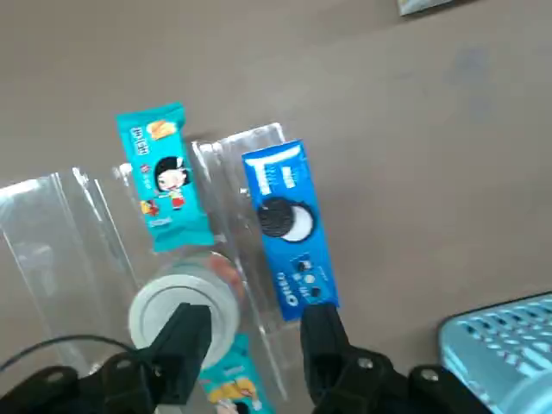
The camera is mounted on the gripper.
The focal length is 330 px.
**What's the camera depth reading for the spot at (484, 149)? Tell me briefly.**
Estimated at 410 mm.

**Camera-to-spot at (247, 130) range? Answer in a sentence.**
The depth is 394 mm.

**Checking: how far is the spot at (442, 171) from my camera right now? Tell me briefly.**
Around 412 mm.

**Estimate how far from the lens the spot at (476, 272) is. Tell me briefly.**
Maybe 432 mm.

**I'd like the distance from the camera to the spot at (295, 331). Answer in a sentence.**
I'd say 432 mm.

